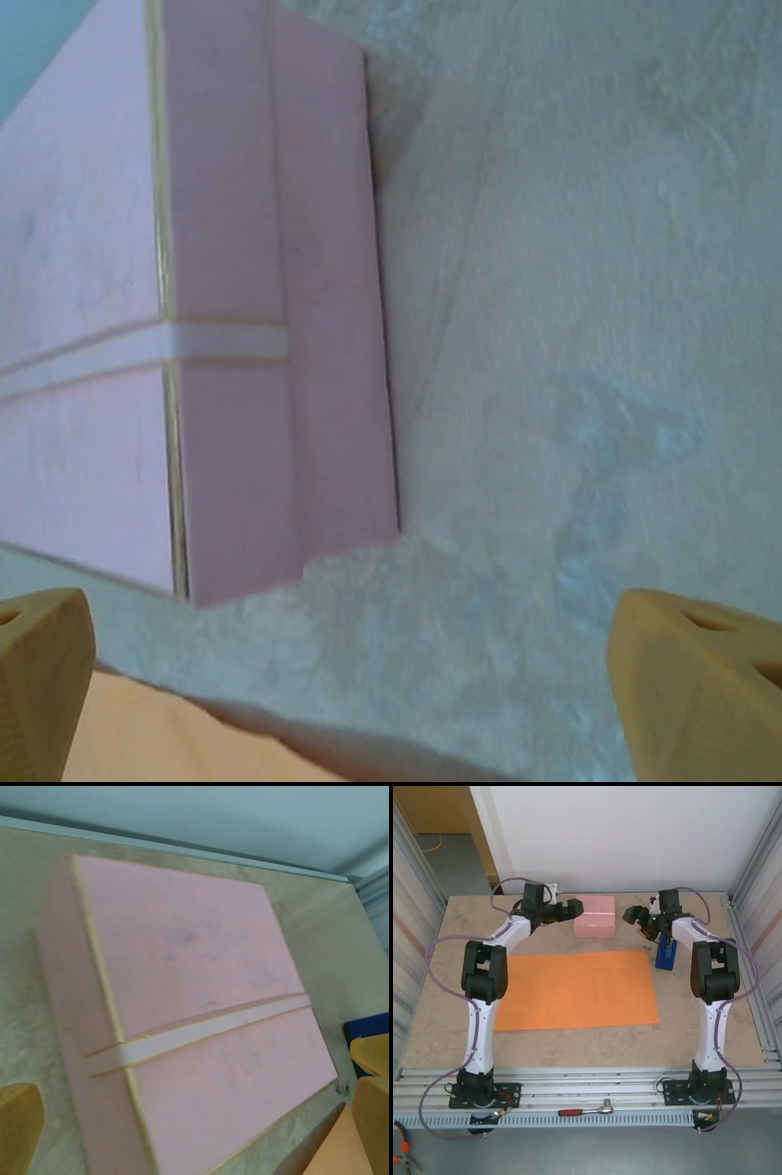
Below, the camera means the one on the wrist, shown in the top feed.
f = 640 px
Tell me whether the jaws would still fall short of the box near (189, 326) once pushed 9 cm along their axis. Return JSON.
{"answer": false}
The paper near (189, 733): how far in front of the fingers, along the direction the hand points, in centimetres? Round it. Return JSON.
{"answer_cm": 10}
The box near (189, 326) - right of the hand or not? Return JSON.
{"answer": false}
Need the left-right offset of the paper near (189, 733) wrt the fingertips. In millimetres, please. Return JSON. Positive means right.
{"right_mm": -68}
